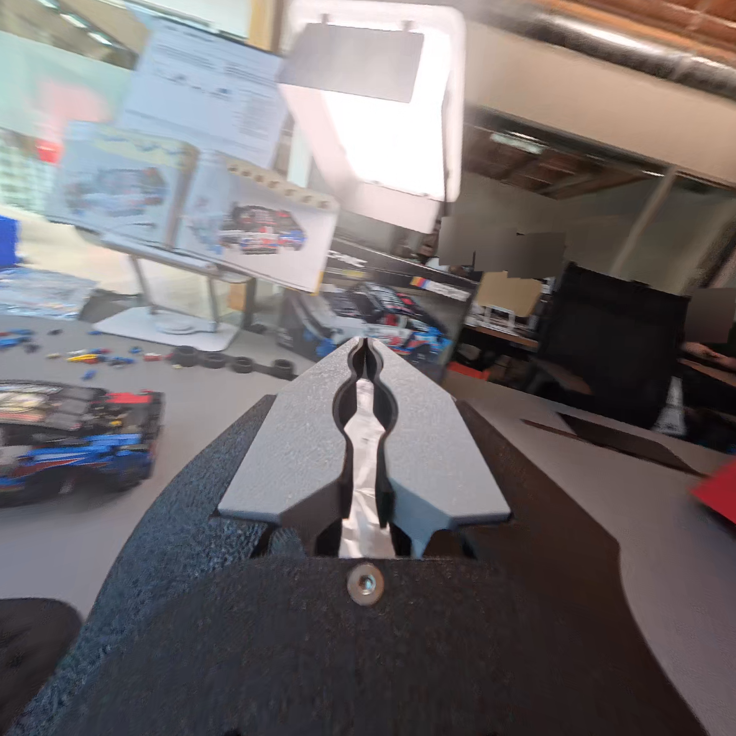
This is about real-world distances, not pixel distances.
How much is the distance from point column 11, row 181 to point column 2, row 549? 244.4 inches.
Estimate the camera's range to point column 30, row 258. 104.6 inches.
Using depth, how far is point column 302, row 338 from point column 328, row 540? 18.2 inches.
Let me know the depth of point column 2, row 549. 9.4 inches.
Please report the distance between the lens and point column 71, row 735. 1.4 inches.
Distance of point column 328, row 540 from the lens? 11.9 inches.
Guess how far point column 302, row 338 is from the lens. 27.0 inches.
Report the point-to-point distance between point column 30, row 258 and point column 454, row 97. 151.2 inches.
